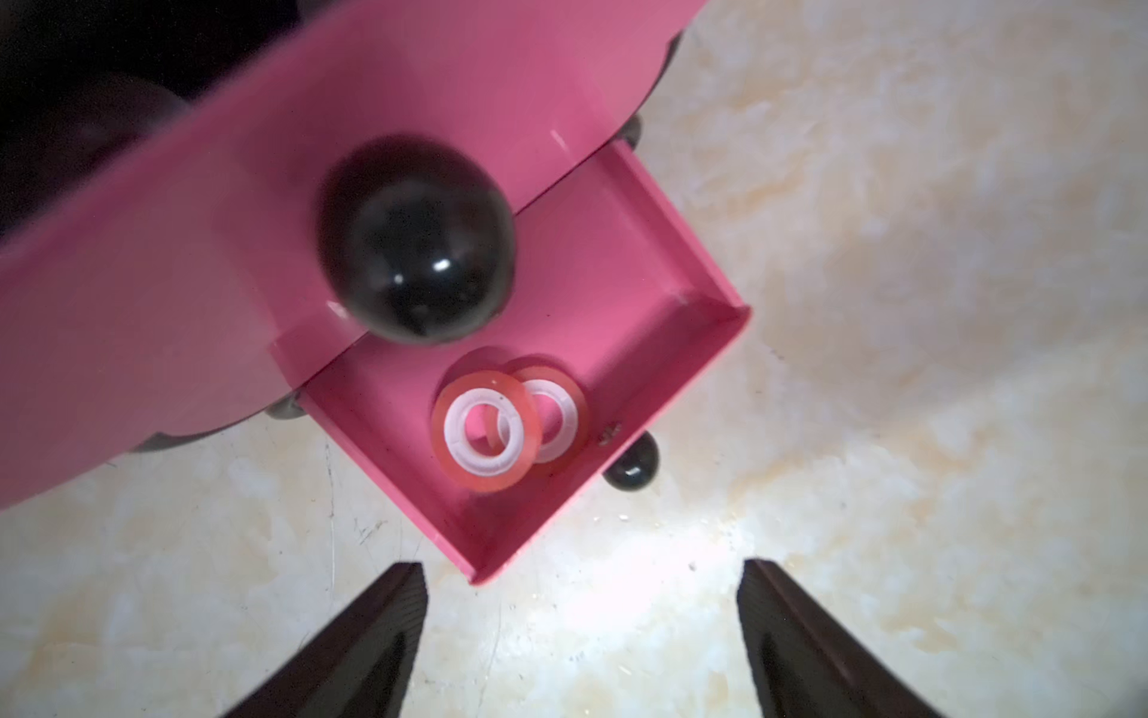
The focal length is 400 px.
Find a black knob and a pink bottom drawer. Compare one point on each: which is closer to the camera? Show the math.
Black knob: pixel (416, 218), depth ≈ 5.5 cm
Pink bottom drawer: pixel (623, 307), depth ≈ 21.1 cm
Depths: 5.5 < 21.1
Closer to the camera: black knob
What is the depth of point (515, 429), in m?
0.191
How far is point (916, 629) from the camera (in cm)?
23.7
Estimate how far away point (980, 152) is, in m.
0.240
